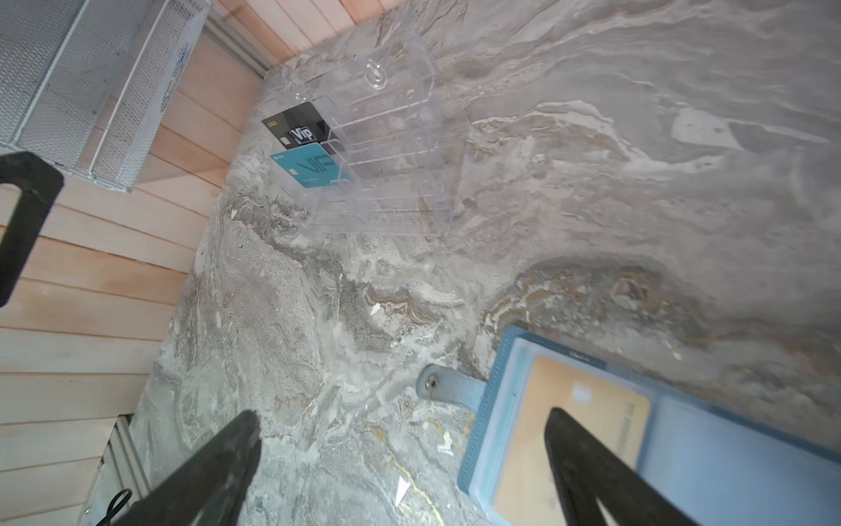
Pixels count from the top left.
With +z pointing forward from the camera, does the teal credit card at pixel (308, 163) have the greater z coordinate compared with the gold credit card at pixel (611, 410)?
yes

Imagine showing someone this image flipped left-to-right; which object would they see farther left, the teal credit card at pixel (308, 163) or the gold credit card at pixel (611, 410)?
the gold credit card

Two claims: the gold credit card at pixel (611, 410) is to the left of the teal credit card at pixel (308, 163), or the gold credit card at pixel (611, 410) is to the right of the teal credit card at pixel (308, 163), from the camera's view. Which direction appears in the true claim: left or right?
right

